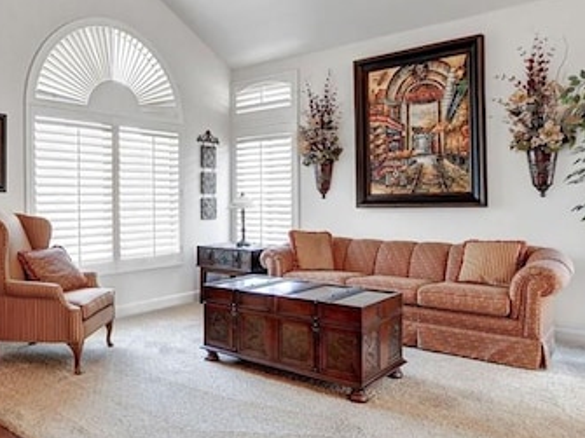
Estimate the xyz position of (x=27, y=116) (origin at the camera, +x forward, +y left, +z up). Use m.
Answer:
(4.37, 2.36, 0.92)

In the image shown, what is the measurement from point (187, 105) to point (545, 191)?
12.1 ft

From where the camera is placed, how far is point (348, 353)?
3409 millimetres

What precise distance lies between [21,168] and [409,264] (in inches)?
145

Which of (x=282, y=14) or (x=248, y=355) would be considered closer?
(x=248, y=355)

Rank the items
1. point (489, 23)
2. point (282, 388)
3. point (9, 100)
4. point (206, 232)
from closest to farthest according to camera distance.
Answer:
point (282, 388) → point (9, 100) → point (489, 23) → point (206, 232)

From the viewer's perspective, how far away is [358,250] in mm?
5632

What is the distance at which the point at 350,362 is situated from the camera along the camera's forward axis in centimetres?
340

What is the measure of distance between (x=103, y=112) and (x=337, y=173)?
2.63 metres

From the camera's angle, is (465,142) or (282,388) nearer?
(282,388)

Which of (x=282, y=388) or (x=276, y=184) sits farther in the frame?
(x=276, y=184)

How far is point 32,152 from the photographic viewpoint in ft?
14.5

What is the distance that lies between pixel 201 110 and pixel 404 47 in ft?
7.71

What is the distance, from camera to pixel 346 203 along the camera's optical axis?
603cm

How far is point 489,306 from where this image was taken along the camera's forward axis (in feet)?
14.0

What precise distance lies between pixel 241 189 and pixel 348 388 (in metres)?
3.65

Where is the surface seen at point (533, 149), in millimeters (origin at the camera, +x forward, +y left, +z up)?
(4914, -1988, 602)

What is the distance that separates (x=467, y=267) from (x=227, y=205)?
3.01 metres

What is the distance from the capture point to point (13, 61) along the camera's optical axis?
429cm

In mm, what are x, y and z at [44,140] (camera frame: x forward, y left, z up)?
(4532, 2274, 721)

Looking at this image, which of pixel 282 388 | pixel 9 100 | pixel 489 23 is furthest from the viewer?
pixel 489 23

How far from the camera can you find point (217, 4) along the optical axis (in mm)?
5626

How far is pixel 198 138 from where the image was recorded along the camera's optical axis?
625 centimetres
